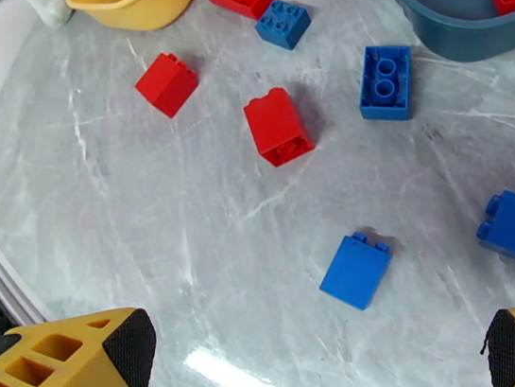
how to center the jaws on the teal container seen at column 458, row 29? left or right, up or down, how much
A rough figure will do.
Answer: right: 0.08 m, up: 0.04 m
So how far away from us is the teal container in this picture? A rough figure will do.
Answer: about 0.22 m
